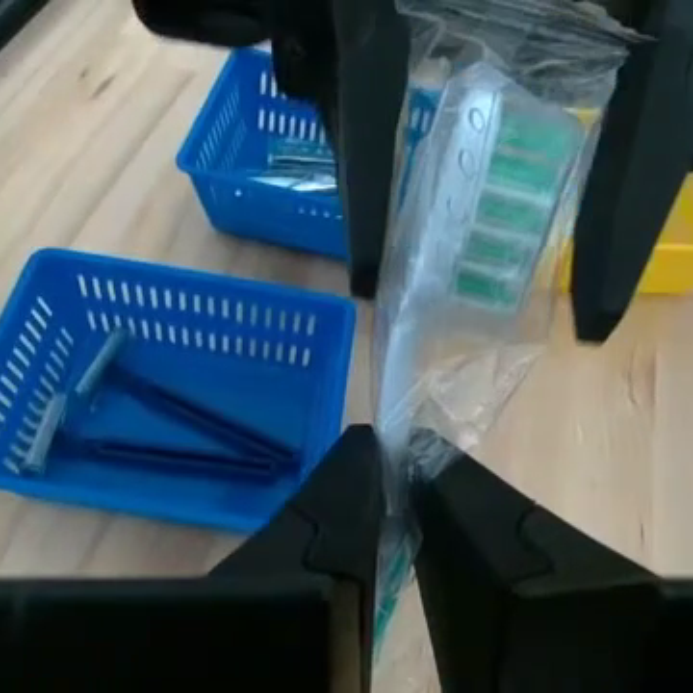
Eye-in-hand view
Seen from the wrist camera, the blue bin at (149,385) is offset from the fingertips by 10 centimeters left.
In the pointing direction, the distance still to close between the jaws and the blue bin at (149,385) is 19 centimeters.
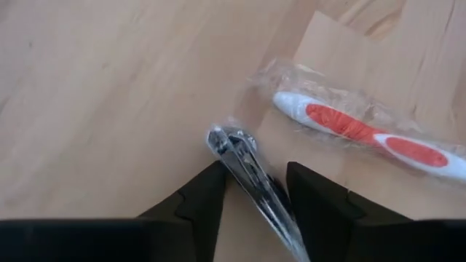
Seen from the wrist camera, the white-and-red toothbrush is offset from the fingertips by 5 centimeters right.
